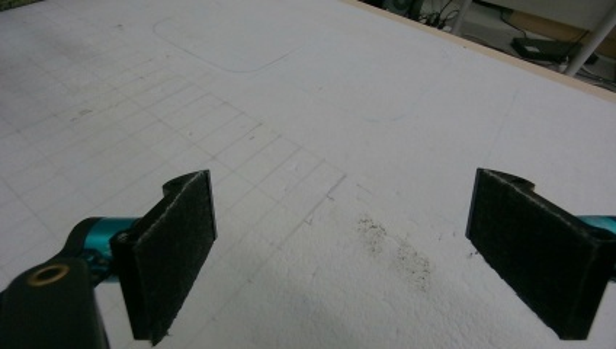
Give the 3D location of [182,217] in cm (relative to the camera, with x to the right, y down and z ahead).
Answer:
(-3.1, 1.1, 7.9)

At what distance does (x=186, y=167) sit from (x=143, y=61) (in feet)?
0.477

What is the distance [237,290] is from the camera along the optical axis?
158 mm

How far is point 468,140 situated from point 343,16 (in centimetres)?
23.4

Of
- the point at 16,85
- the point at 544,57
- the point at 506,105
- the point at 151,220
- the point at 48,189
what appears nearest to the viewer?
the point at 151,220

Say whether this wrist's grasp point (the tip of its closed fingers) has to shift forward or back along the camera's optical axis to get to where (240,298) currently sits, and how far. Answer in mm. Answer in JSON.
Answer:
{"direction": "forward", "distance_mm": 43}

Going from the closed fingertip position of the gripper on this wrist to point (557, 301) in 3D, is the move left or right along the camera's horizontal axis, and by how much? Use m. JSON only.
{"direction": "right", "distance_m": 0.045}

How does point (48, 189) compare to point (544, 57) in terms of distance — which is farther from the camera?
point (544, 57)

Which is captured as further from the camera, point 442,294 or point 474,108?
point 474,108

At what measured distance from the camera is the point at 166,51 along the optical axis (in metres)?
0.302

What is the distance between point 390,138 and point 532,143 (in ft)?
0.398

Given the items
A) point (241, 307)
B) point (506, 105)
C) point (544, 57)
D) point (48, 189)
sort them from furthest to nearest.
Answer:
point (544, 57)
point (506, 105)
point (48, 189)
point (241, 307)

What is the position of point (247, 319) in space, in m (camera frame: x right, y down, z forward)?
(-0.028, 0.069, 0.149)

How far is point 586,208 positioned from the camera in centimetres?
21.4

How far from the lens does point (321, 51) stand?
12.85 inches

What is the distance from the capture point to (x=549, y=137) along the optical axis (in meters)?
0.264

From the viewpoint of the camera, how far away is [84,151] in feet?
0.687

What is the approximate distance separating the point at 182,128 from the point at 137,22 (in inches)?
7.48

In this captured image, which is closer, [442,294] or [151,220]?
[151,220]

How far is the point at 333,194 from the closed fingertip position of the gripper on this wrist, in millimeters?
92

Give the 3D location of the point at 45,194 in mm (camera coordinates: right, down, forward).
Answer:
(-155, 12, 185)

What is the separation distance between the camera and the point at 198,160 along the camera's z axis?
0.699ft

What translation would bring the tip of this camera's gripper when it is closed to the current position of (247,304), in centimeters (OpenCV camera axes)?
(-3.8, 5.7, 4.1)

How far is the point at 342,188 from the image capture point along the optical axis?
20.8 centimetres

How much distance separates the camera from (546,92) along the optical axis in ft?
1.027

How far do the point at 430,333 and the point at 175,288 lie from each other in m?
0.130

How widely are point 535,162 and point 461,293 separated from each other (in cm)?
14.0
